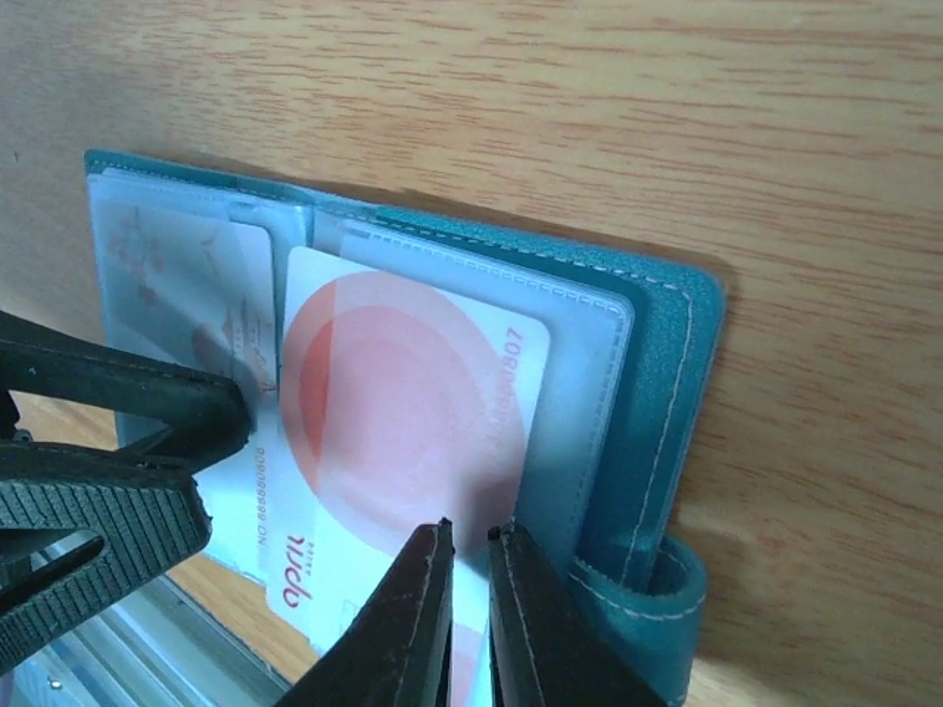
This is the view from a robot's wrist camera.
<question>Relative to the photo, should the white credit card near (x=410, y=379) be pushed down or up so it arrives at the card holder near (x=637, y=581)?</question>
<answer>down</answer>
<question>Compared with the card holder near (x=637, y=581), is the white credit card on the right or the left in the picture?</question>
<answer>left</answer>
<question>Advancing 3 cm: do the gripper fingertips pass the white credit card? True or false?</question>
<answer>true</answer>
